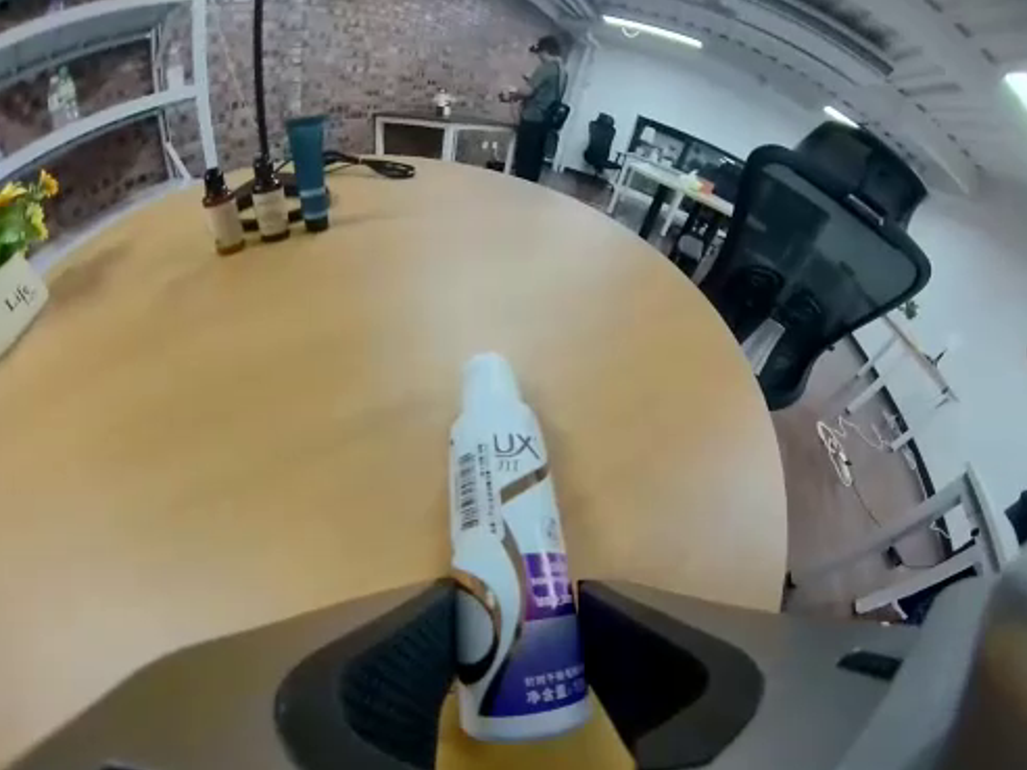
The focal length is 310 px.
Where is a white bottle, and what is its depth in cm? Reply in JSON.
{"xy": [516, 629], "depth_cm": 8.1}
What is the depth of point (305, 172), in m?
0.226
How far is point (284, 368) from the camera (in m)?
0.164
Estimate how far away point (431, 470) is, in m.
0.144
